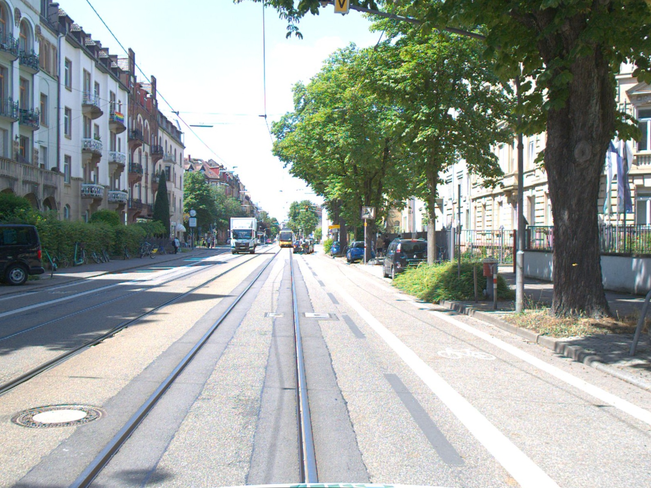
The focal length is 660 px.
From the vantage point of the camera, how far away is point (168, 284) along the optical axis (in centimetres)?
2232

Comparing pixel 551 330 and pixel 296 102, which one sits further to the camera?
pixel 296 102

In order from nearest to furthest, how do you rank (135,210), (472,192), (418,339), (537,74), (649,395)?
(649,395) < (418,339) < (537,74) < (472,192) < (135,210)

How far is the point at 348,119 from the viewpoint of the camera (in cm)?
4449

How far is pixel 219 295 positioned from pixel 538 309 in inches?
332

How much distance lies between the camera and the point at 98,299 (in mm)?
16490

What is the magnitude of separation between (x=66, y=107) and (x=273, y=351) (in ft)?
150

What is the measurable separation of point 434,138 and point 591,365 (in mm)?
16531

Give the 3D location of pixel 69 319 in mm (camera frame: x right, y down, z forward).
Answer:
(-4867, 1362, 12389)

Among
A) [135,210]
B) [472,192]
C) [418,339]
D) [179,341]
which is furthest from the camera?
[135,210]

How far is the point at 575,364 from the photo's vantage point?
8.95 m

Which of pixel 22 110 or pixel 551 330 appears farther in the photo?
pixel 22 110

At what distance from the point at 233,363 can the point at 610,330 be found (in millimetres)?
6063

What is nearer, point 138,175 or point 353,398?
point 353,398

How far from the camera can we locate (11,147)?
3855 cm

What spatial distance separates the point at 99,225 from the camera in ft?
124

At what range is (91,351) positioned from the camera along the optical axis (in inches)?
354

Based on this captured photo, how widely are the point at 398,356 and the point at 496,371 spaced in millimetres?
1331

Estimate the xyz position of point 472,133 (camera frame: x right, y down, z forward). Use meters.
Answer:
(5.20, -3.73, 23.44)

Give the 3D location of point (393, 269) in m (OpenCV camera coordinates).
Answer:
(2.79, 1.00, 27.17)

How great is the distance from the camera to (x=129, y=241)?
44533 millimetres

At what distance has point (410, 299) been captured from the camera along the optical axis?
60.8 feet

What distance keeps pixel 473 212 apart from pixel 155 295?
40.1 m
